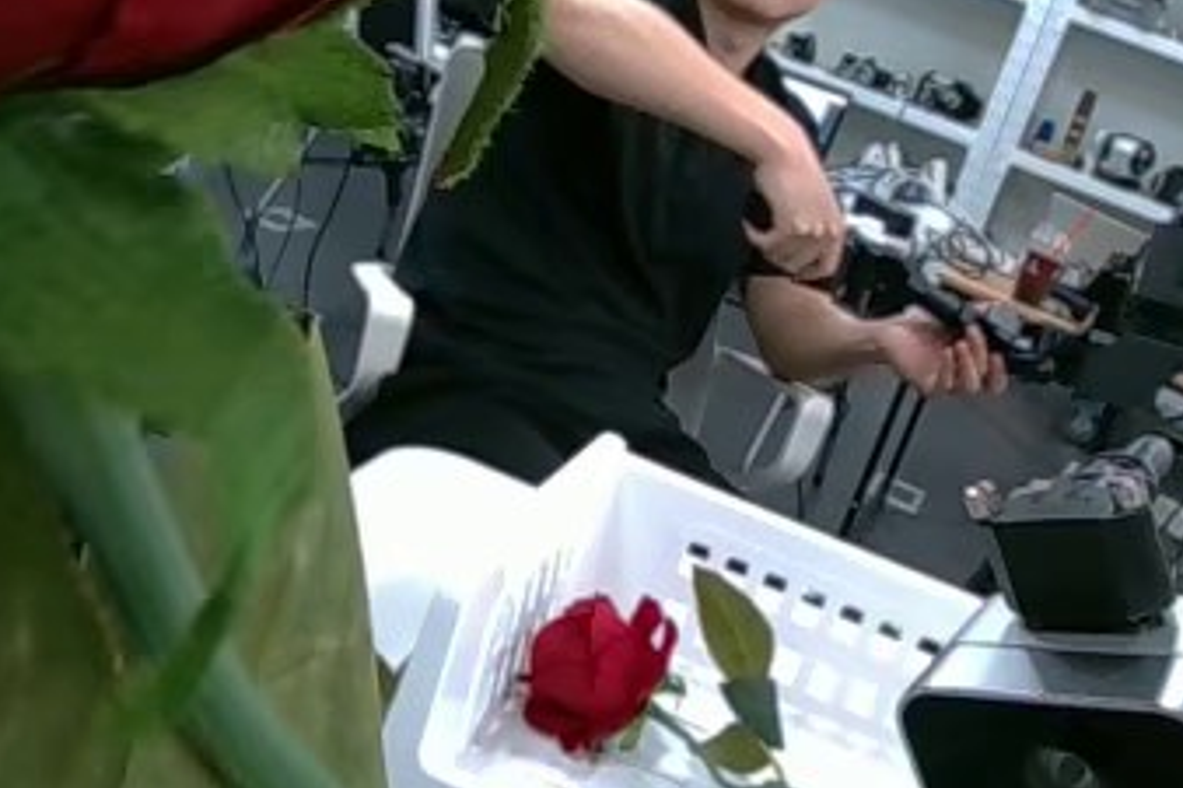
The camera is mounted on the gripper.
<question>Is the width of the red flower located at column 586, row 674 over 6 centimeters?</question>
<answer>Yes</answer>
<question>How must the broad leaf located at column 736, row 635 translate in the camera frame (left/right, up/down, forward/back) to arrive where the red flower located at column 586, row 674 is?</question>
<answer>7.7 centimeters left; 1.8 centimeters down; 0.8 centimeters back</answer>
